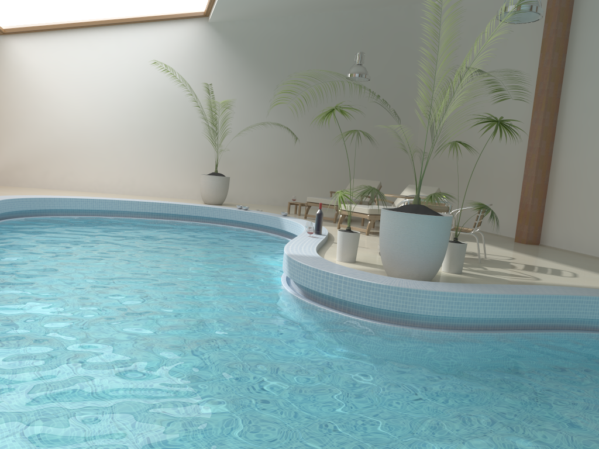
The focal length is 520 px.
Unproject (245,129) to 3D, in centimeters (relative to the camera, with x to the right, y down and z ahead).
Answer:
(-131, -230, 1258)

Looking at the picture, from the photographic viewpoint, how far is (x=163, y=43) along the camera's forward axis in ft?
38.8

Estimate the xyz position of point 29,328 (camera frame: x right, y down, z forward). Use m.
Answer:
(-1.76, 0.68, 3.38)

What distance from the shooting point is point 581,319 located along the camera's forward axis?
4.65 metres

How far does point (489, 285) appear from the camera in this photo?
4.56m

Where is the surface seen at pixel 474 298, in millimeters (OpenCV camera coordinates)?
(1410, 598, 4190)

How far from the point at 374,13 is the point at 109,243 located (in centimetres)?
946

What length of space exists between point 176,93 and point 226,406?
10578 mm

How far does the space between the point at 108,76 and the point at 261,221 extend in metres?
5.26

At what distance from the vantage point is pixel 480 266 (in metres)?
6.12

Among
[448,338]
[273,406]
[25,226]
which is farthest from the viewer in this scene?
[25,226]

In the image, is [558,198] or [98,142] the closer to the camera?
[558,198]

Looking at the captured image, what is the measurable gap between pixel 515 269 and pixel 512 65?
227 inches

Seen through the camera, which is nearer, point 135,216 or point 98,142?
point 135,216

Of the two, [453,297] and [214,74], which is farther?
[214,74]

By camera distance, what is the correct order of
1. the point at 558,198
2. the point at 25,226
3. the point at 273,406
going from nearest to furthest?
the point at 273,406, the point at 25,226, the point at 558,198

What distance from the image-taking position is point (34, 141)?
1138cm

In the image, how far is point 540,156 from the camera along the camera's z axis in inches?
357

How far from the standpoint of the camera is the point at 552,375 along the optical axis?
3420 mm

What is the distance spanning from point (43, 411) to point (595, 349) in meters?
3.92

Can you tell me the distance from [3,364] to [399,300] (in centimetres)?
277

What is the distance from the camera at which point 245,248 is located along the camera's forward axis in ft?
24.7

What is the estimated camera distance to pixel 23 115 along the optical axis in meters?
11.3
